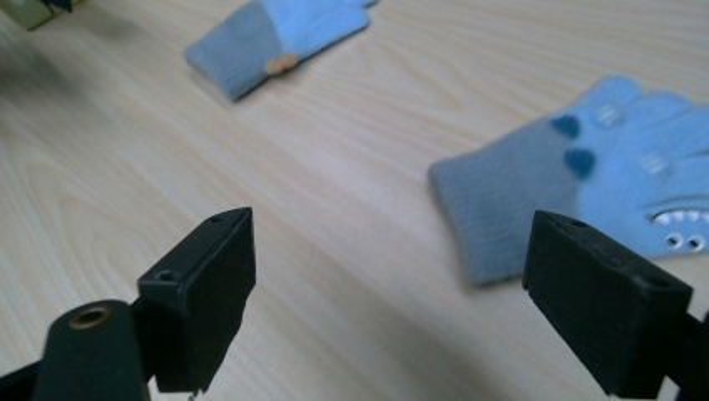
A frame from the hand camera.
Q1. i need the depth for pixel (647,365)
A1. approx. 6.3 centimetres

Q2. Depth check: which is nearer the camera, pixel (126,20) or pixel (557,49)?
A2. pixel (557,49)

Q3. is pixel (209,34) closer than 10 centimetres to the camera
A3. no

Q4. What's the distance from my viewpoint to pixel (373,172)?
A4. approx. 17.8 centimetres

Q5. Distance of pixel (373,172) relative to pixel (388,34)?
A5. approx. 10.4 centimetres

Q6. Let me know the depth of pixel (622,109).
A6. approx. 16.4 centimetres

Q7. camera to pixel (388,34) distance pls
A7. approx. 22.8 centimetres

